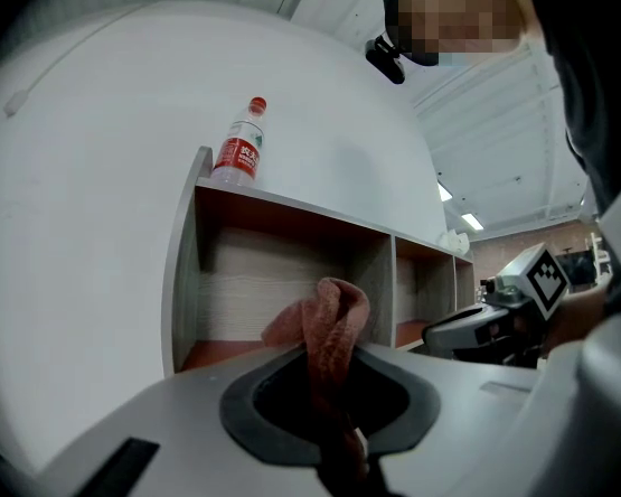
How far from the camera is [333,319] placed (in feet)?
0.33

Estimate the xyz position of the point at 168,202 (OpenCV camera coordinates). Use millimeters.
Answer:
(-253, -85, 249)

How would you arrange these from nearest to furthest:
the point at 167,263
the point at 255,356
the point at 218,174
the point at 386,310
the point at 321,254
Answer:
the point at 255,356, the point at 167,263, the point at 218,174, the point at 386,310, the point at 321,254

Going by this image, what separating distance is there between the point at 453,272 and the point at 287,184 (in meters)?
0.51

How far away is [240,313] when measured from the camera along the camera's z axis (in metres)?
0.27

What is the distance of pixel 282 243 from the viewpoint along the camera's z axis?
0.33 meters

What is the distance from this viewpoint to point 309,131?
0.41m

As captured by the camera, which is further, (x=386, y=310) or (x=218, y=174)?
(x=386, y=310)

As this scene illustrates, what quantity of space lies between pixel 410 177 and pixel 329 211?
0.57 meters

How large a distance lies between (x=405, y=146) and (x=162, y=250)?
0.92 metres

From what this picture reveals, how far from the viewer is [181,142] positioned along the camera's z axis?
0.878 ft

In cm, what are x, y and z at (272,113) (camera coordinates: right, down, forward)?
(-10.0, -34.6, 36.8)

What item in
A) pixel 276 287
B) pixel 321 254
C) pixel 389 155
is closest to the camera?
pixel 276 287

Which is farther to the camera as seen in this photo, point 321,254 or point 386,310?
point 321,254

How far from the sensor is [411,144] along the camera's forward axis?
673 millimetres

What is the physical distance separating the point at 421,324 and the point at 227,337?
495mm

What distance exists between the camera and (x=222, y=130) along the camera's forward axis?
30.5cm

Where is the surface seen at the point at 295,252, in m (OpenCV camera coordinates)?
(-0.029, 0.008, 0.339)

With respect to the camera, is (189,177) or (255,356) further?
(189,177)

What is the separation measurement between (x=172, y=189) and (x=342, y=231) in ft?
1.03

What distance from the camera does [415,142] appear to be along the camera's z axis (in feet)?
2.33

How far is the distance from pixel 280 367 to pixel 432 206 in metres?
0.83

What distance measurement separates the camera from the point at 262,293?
0.30 meters
